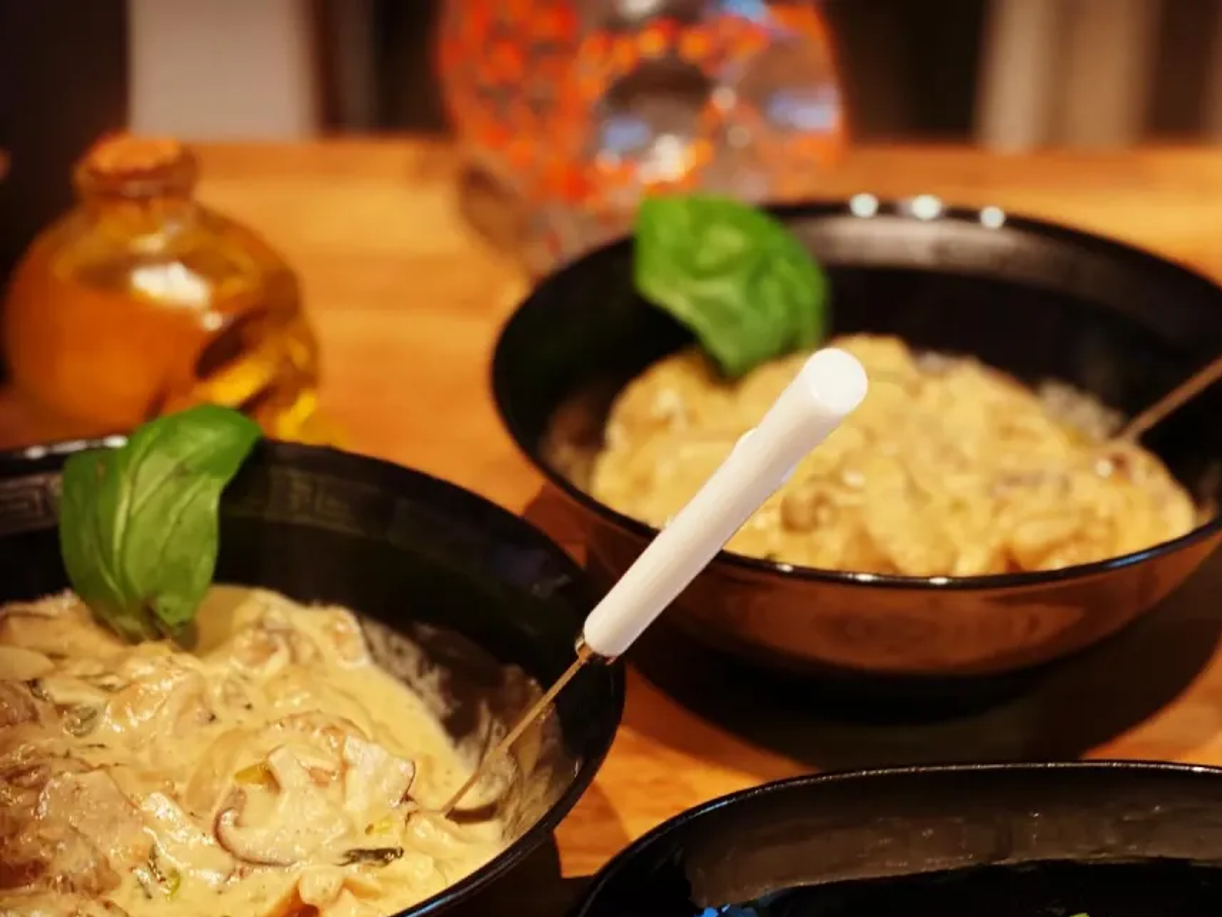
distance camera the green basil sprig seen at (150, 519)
556 mm
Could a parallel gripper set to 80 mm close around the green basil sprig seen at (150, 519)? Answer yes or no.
Yes
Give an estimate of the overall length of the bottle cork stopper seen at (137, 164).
28 mm
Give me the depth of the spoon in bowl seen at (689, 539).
491 mm
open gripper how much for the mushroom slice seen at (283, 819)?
26 mm
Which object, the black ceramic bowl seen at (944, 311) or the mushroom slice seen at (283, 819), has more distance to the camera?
The black ceramic bowl
